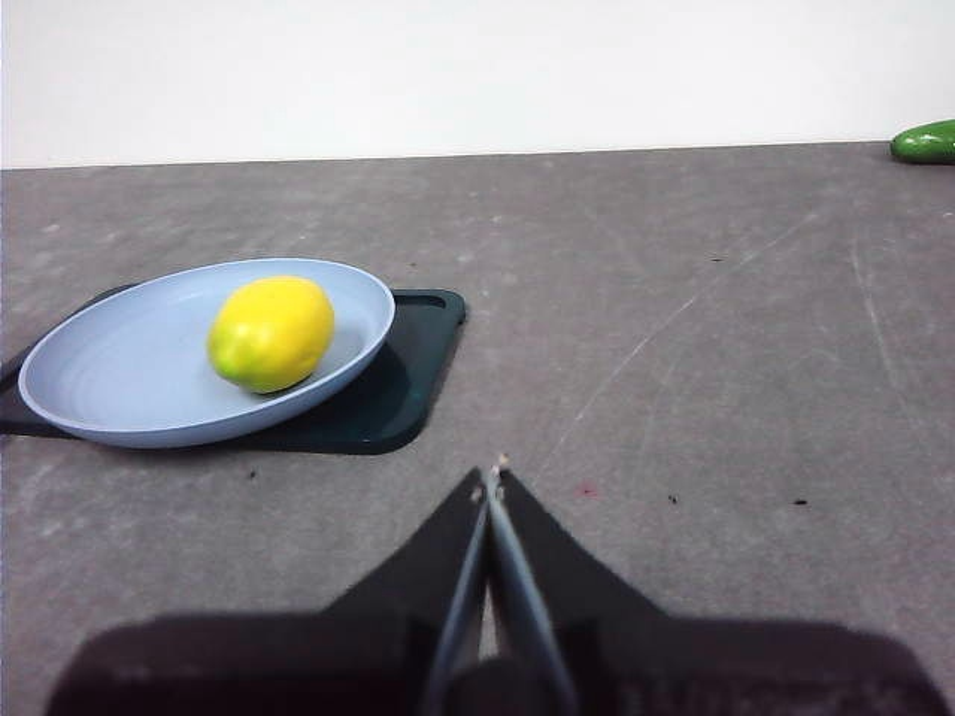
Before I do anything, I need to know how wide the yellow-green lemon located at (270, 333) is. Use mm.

56mm, roughly.

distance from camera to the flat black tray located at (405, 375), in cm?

Looks like 38.3cm.

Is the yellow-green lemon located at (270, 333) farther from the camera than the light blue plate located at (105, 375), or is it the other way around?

The light blue plate lies farther out.

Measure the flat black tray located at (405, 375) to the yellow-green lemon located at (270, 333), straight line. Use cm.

Looks like 7.9cm.

